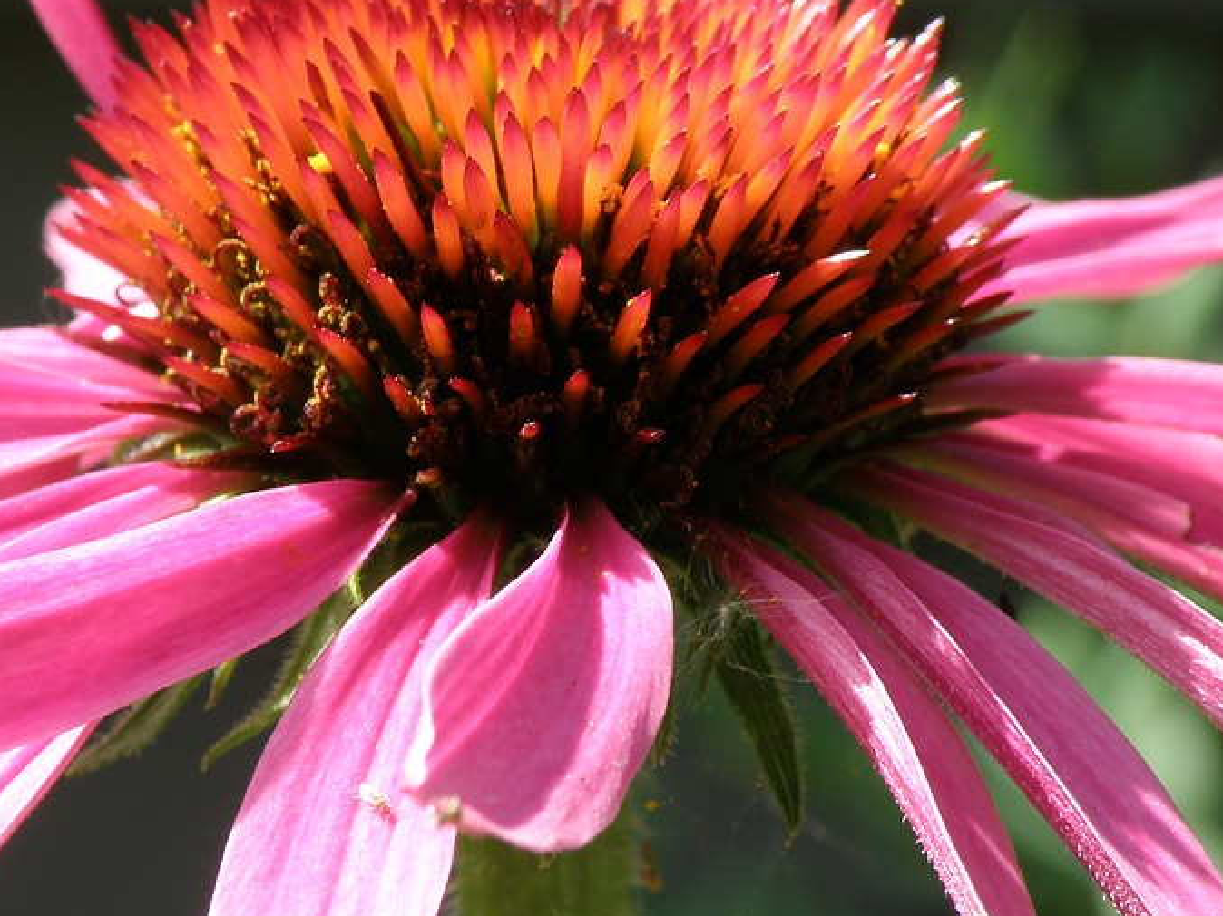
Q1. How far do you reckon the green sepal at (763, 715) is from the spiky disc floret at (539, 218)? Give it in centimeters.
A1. 2.1cm

